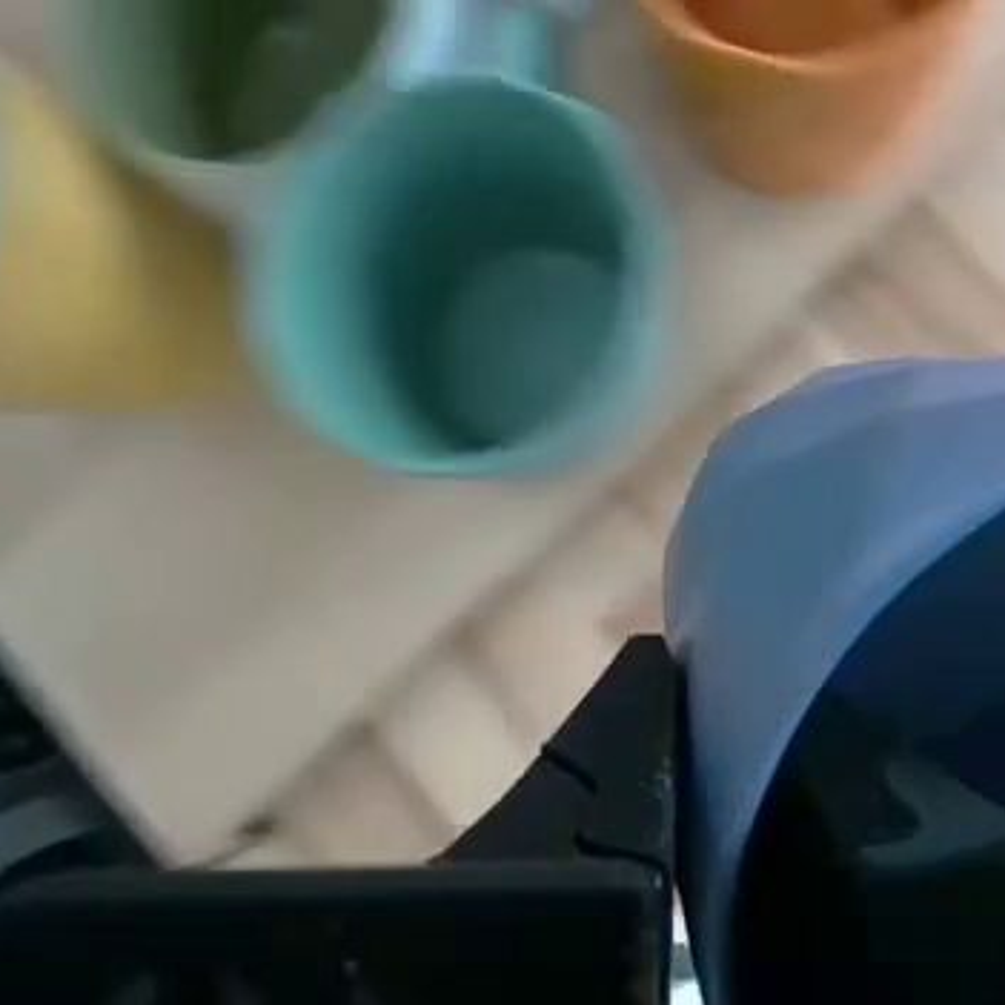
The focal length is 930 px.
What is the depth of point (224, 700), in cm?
31.0
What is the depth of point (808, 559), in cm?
8.4
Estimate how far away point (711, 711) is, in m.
0.084
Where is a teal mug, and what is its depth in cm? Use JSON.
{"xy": [462, 247], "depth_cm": 26.8}
